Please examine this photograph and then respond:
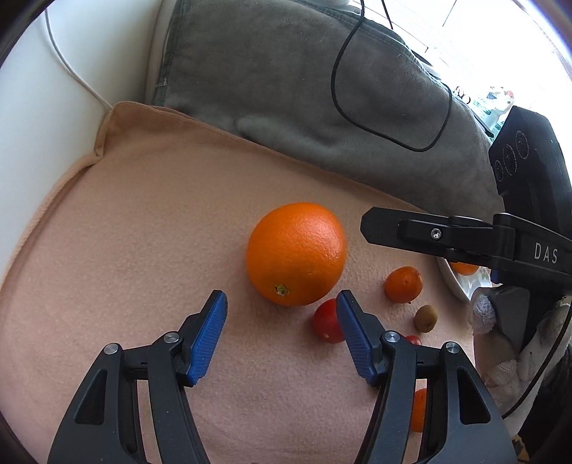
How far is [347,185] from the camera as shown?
0.884ft

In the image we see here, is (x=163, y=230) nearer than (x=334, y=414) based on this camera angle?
No

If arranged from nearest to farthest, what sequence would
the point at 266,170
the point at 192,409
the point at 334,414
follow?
1. the point at 192,409
2. the point at 334,414
3. the point at 266,170

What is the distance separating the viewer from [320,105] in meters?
0.201

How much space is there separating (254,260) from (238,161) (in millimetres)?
144

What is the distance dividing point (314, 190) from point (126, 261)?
19.8cm

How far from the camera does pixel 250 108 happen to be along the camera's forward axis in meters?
0.222

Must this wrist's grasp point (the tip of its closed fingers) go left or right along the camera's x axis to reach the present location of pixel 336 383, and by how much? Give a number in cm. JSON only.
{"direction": "right", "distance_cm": 3.7}

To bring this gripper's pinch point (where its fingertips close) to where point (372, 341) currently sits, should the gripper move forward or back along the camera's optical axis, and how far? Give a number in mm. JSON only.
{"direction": "back", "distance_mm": 59}

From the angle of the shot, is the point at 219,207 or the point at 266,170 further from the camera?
the point at 266,170

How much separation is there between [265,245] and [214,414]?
10.1cm

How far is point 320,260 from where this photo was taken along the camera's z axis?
11.8 centimetres

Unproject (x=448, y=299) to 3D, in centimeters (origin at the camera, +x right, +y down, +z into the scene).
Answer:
(22.0, 8.2, 21.9)

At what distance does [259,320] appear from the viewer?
0.134 m

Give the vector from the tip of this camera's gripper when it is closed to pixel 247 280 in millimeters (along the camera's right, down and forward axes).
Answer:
(-24, -5, 19)

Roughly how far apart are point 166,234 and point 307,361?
13.3cm

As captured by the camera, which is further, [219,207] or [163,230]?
[219,207]

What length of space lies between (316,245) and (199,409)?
0.374ft

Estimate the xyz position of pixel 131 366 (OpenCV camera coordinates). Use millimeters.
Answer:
(-58, 50, 59)

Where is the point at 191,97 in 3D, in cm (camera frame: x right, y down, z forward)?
(-10.4, -16.1, 20.0)

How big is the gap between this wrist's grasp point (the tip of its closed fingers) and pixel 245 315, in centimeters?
2.8

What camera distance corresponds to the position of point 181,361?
0.066m

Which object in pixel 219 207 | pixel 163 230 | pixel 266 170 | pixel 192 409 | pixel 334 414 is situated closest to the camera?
pixel 192 409

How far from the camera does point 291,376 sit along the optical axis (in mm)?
116

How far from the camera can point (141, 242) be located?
133 mm

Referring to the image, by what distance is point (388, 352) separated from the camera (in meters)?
0.067

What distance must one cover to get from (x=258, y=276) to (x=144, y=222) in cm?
9.9
